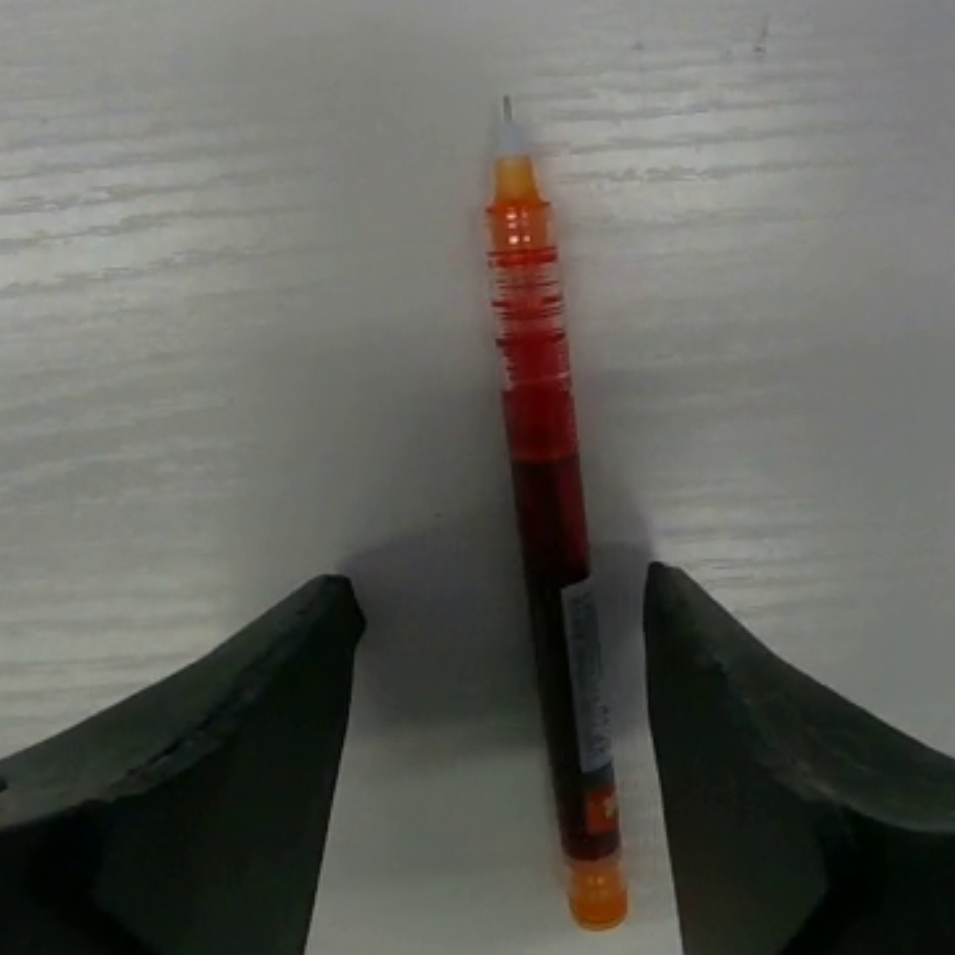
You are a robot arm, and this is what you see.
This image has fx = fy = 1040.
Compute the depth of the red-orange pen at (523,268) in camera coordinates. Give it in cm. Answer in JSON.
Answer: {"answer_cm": 13.5}
